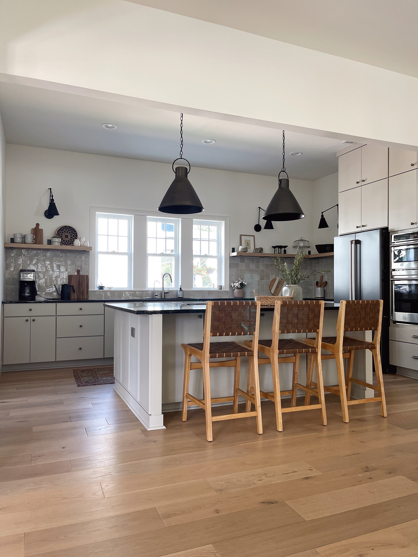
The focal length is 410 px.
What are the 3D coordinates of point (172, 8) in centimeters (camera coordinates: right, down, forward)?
(-23, -168, 256)

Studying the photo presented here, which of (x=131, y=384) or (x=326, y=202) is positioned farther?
(x=326, y=202)

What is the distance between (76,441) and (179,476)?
2.91 feet

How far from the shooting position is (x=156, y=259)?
21.4 ft

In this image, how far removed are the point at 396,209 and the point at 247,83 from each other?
9.40 ft

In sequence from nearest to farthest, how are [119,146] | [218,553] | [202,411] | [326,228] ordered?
[218,553] → [202,411] → [119,146] → [326,228]

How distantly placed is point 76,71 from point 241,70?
1.10 meters

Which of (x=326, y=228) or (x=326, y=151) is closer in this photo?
(x=326, y=151)

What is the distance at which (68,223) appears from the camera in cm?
588

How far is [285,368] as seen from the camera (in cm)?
382

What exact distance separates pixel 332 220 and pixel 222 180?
198cm

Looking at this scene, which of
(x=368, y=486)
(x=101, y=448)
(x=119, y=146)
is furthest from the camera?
(x=119, y=146)

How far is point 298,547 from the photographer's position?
161 cm

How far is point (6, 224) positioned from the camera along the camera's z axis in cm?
555

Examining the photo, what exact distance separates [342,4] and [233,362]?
2.55 m

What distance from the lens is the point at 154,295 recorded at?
20.7ft

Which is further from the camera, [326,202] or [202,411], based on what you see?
[326,202]

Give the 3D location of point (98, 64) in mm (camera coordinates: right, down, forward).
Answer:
(-658, -1277, 2449)

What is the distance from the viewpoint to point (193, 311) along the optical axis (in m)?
3.09

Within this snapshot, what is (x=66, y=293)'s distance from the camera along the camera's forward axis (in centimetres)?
564

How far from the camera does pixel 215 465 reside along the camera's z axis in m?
2.37

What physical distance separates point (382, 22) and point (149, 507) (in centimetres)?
321

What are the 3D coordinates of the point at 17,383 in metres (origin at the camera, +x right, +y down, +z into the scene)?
(-2.07, 1.13, 4.45)
